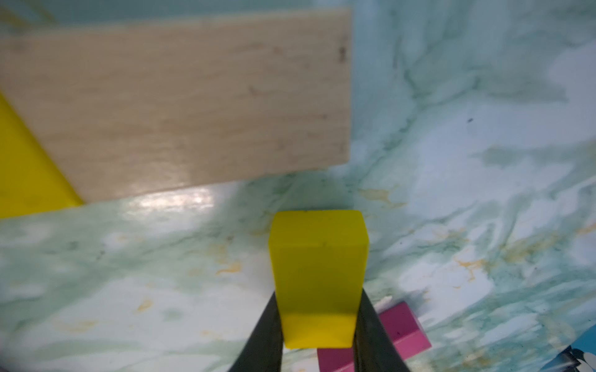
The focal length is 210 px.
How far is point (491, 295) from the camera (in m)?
0.139
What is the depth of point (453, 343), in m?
0.169
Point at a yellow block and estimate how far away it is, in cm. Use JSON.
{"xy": [317, 241], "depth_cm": 6.2}
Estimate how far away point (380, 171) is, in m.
0.072
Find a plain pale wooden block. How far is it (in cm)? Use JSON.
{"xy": [151, 106], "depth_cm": 4.0}
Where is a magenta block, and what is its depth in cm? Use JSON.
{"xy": [398, 318], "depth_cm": 11.5}
